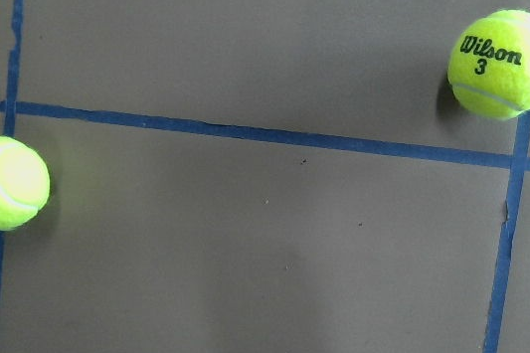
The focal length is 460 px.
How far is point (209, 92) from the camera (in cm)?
35.8
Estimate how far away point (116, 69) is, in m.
0.363
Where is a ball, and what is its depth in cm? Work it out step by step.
Pixel: (505, 61)
Edge pixels: (483, 18), (525, 110)
Span in pixels = sqrt((525 - 483)^2 + (110 - 18)^2) = 101 px
Real span: about 6.4 cm
Depth = focal length * real span / span in pixels = 460 * 6.4 / 101 = 29.1 cm
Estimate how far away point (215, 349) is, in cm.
36.9
